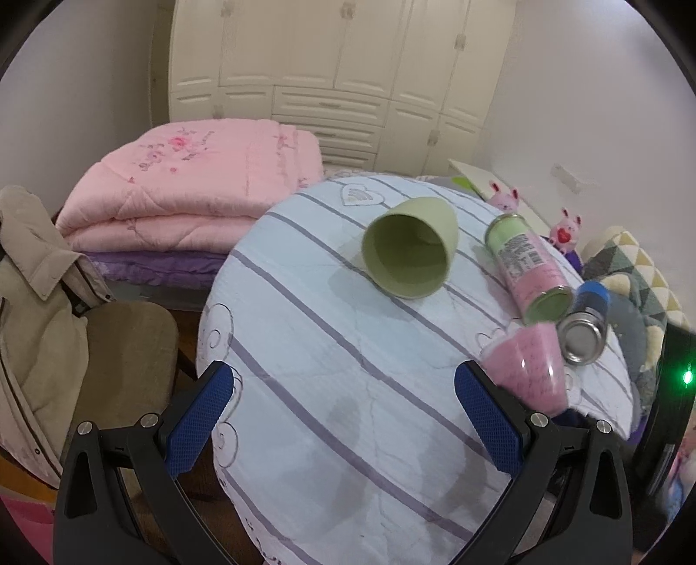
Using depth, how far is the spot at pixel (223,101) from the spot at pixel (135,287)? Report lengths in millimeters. 1414 mm
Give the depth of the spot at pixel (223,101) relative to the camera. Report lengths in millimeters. 1375 mm
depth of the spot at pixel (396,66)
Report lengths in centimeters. 131.7 cm
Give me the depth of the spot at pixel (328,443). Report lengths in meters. 0.136 m
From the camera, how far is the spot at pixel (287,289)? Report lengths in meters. 0.216 m
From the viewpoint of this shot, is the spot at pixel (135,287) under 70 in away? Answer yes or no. Yes
